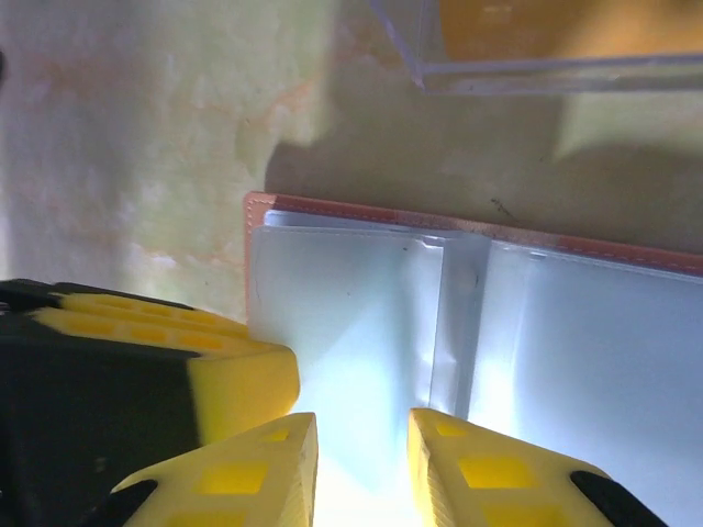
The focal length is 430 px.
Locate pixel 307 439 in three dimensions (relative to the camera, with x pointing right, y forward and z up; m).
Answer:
(-0.009, 0.079, -0.033)

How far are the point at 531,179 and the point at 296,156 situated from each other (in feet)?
0.24

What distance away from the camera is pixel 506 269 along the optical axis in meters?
0.11

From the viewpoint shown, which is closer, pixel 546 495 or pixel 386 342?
pixel 546 495

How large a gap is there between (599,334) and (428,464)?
2.11 inches

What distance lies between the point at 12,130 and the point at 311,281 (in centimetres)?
24.0

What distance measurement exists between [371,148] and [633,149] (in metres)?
0.07

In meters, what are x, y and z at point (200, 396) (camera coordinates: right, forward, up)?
(-0.032, 0.089, -0.028)

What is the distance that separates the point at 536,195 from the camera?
0.345 ft

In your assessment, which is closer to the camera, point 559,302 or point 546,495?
point 546,495

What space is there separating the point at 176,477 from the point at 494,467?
51mm

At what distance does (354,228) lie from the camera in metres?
0.13

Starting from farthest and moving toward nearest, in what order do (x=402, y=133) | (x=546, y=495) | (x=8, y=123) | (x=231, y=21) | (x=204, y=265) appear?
(x=8, y=123)
(x=204, y=265)
(x=231, y=21)
(x=402, y=133)
(x=546, y=495)

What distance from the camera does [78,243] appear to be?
23.2cm

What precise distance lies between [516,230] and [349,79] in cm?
6.5

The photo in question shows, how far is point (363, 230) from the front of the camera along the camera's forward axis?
0.394ft

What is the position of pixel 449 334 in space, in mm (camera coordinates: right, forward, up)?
(26, 117, -19)

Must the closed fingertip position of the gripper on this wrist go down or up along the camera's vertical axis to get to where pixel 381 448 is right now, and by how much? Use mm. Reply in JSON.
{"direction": "down", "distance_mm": 21}

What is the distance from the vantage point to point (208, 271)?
0.18m

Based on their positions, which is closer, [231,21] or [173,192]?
[231,21]

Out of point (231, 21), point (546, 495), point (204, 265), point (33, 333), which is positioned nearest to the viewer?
point (546, 495)

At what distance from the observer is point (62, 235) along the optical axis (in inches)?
9.48

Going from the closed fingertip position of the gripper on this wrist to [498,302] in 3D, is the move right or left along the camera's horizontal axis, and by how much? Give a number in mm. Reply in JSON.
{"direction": "right", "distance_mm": 35}

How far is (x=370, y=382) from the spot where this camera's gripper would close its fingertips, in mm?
34

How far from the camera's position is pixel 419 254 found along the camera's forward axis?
11.4cm

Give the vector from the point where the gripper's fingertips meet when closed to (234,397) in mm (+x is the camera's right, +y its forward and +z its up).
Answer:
(-28, 2, 7)

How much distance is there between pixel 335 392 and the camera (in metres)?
0.13
